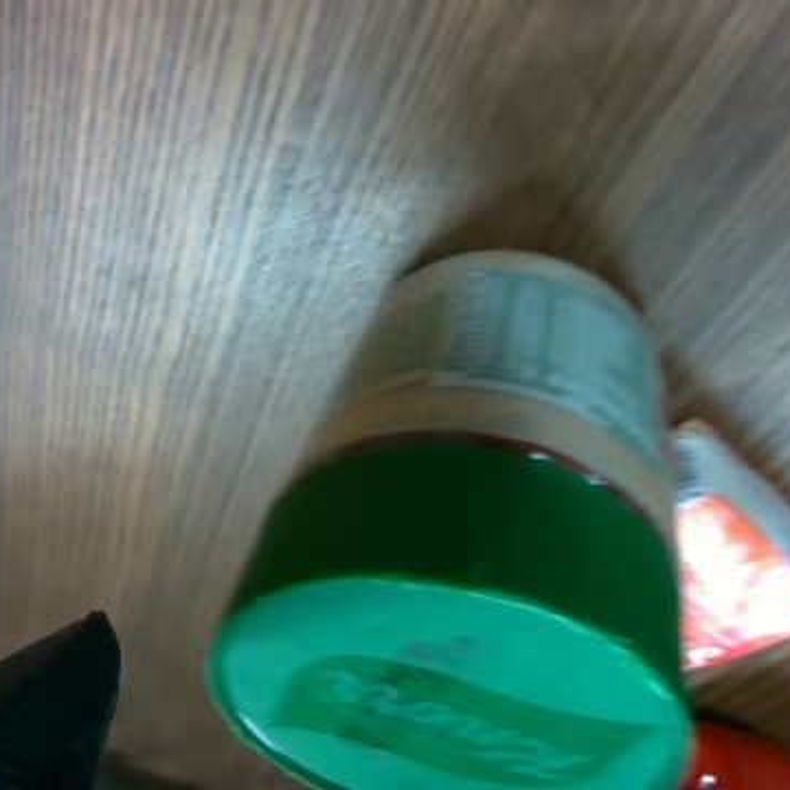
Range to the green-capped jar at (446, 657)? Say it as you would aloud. nine centimetres
